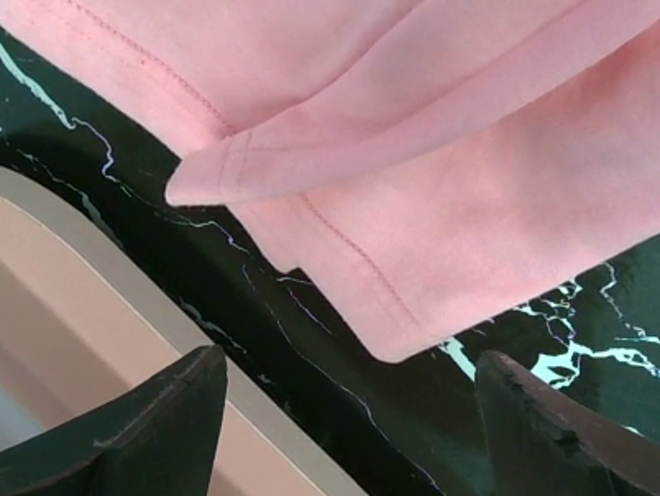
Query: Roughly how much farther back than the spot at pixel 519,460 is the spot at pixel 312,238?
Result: Roughly 3.9 inches.
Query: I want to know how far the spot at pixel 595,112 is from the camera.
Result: Roughly 5.8 inches.
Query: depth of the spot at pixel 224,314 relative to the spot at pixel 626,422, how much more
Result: Roughly 3.0 inches.
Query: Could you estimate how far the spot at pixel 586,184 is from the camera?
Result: Roughly 6.4 inches.
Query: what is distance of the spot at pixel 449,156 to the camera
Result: Roughly 7.1 inches.
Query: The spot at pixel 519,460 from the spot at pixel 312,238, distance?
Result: Roughly 4.5 inches.
